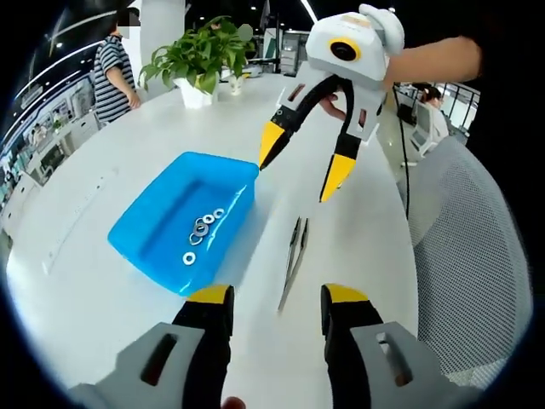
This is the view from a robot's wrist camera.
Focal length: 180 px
In this picture, how far from the camera is the blue container at <162, 217>? Reply in plain English.

From where the picture was taken, the blue container at <162, 217> is about 0.204 m away.

So which is further, the spot at <350, 215> or the spot at <295, 93>? Reply in plain English.

Of the spot at <350, 215> and the spot at <295, 93>, the more distant from the viewpoint is the spot at <350, 215>.

Tell me how far into the scene the spot at <263, 174> sits, measured from the camera. Reply in plain English.

Seen from the camera, the spot at <263, 174> lies at a depth of 0.287 m.

Which of these two is further from the camera: the spot at <196, 97>, the spot at <375, 278>? Reply in plain English.

Measured from the camera, the farther of the spot at <196, 97> and the spot at <375, 278> is the spot at <196, 97>.

What's the distance between the spot at <263, 174> and the blue container at <162, 217>? Reply in plain English.

A string stretched from the spot at <263, 174> to the blue container at <162, 217> would measure 0.169 m.

If you measured straight from the spot at <350, 215> to the spot at <375, 278> with a ruler, what would you get? Reply in plain English.

The real-world distance between the spot at <350, 215> and the spot at <375, 278> is approximately 0.097 m.

depth from camera for the spot at <248, 238>
Reply in plain English.

Looking through the camera, the spot at <248, 238> is about 0.205 m away.

